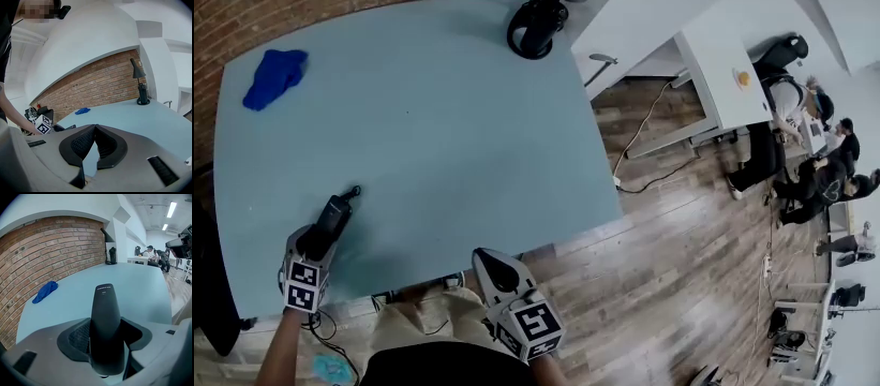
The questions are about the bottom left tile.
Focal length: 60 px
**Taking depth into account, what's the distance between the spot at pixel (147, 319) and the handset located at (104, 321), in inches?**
5 inches

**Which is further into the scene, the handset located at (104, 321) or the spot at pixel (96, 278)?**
The spot at pixel (96, 278)

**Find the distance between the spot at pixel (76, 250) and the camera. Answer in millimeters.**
560 millimeters

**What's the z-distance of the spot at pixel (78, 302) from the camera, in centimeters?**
23 centimeters

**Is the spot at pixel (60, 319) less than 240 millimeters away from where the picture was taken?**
Yes

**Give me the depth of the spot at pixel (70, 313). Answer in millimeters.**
186 millimeters

